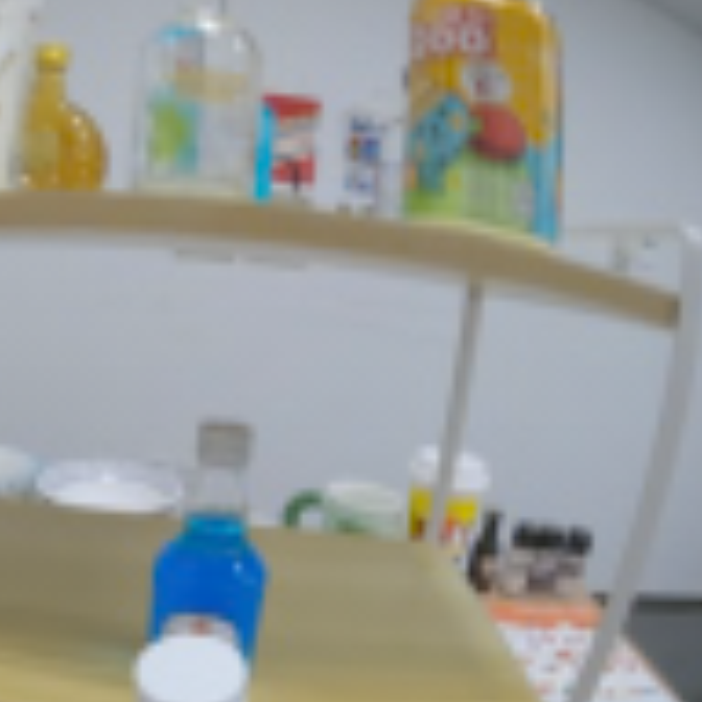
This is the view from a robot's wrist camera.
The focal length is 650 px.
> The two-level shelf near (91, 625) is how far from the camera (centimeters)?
23.2
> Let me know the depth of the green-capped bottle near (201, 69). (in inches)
6.9
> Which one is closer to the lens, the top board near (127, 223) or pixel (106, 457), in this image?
top board near (127, 223)
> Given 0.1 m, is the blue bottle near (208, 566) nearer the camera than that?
nope
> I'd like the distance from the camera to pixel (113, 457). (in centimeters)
195.2
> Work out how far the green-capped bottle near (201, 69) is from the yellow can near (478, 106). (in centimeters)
8.4
